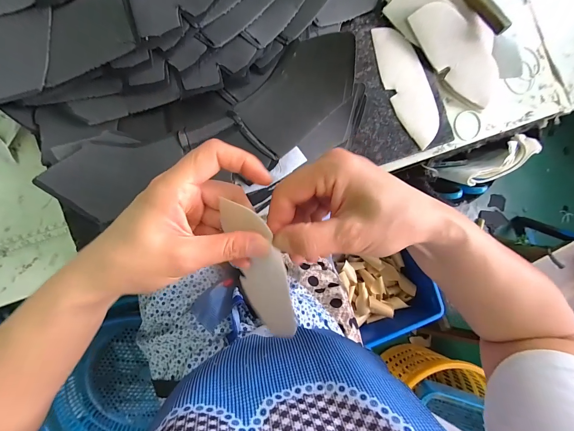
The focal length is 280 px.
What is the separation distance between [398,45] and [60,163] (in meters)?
0.418

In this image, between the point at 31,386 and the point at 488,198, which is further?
the point at 488,198

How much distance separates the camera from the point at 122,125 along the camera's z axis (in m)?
0.310

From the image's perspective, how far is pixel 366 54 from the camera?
365mm

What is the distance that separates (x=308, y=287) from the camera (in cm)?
49.3

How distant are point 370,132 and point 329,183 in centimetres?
21.8

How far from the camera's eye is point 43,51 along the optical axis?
0.858ft

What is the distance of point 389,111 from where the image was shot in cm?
36.8

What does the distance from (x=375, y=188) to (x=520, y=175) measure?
5.141 feet

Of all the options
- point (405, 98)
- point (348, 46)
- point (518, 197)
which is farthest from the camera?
point (518, 197)

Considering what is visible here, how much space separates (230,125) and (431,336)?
1.277 meters

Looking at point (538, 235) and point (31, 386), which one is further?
point (538, 235)

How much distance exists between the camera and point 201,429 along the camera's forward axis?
7.56 inches

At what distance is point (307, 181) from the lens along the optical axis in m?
0.186

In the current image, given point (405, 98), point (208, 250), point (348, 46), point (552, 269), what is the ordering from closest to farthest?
point (208, 250)
point (348, 46)
point (405, 98)
point (552, 269)

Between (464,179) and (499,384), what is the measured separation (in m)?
0.270

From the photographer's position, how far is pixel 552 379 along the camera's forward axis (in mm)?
206

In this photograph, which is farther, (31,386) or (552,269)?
(552,269)

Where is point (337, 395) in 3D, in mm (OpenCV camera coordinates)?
(41, 144, 221)

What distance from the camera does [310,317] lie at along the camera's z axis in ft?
1.428

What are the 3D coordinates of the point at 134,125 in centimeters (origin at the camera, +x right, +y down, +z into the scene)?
(-17.4, -10.3, 31.5)

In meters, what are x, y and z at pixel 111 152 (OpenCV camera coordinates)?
(-0.178, -0.063, 0.279)

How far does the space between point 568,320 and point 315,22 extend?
1.316ft
